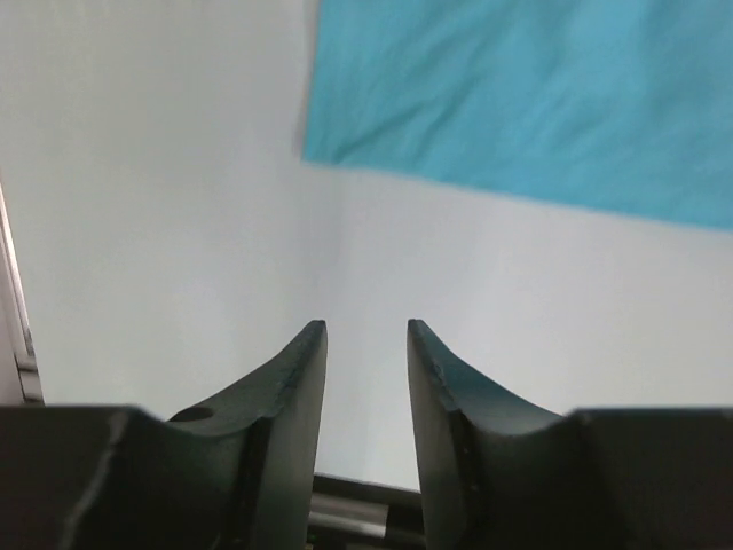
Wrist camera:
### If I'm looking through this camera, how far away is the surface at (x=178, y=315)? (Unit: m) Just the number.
0.330

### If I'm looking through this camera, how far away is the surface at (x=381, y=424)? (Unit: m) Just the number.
0.327

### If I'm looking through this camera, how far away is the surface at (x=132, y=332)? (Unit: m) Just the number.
0.343

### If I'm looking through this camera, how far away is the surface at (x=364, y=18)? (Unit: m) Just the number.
0.245

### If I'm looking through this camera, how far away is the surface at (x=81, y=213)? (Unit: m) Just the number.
0.321

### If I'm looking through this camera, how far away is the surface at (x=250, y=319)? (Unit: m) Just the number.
0.321

